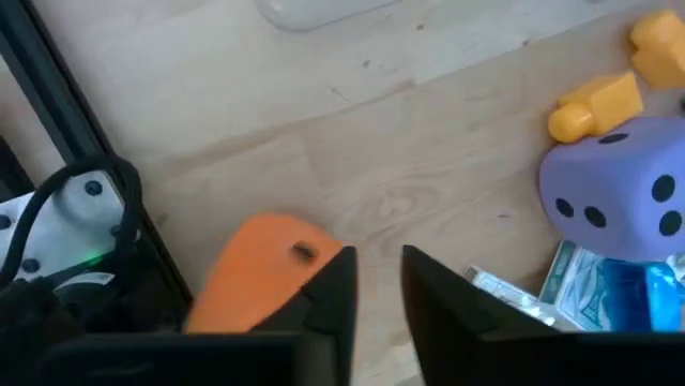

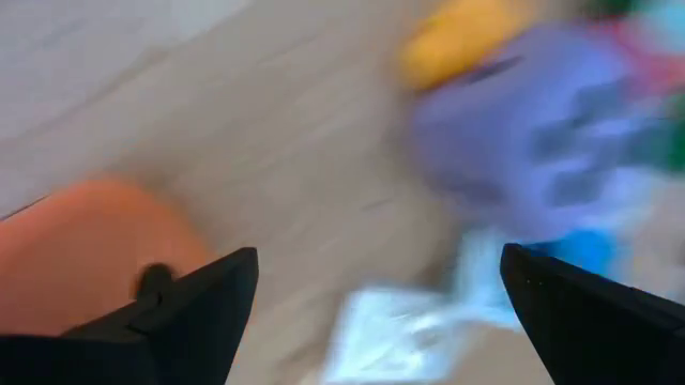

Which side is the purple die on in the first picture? right
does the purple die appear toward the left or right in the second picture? right
